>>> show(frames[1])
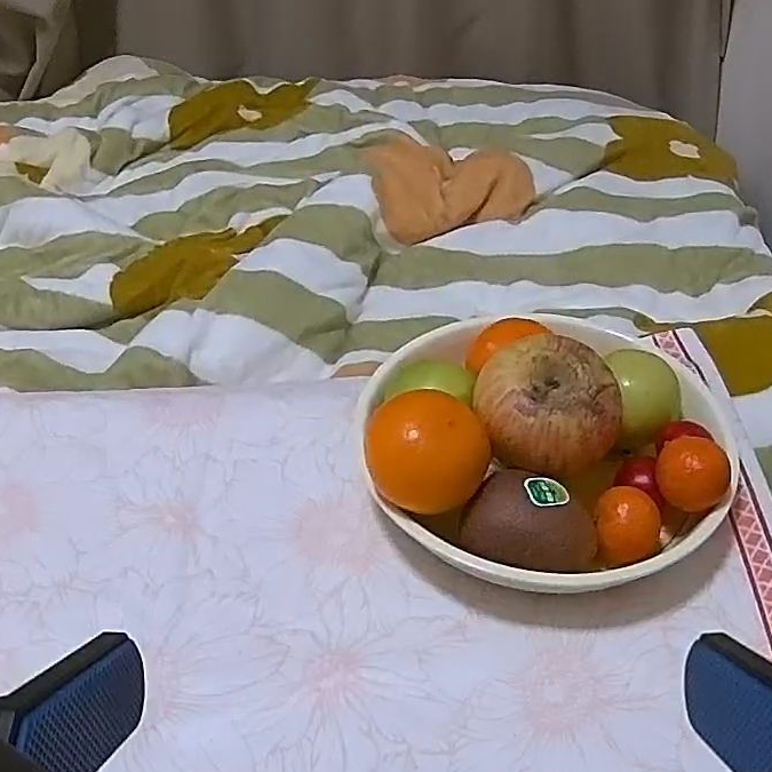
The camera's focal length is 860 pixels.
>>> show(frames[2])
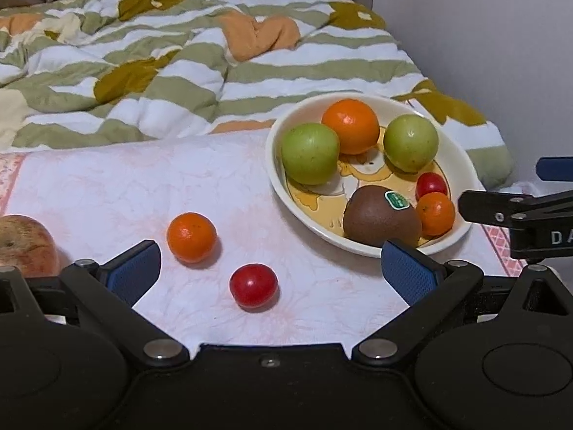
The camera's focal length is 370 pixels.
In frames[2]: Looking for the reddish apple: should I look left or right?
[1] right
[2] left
2
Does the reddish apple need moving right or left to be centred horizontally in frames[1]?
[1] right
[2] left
2
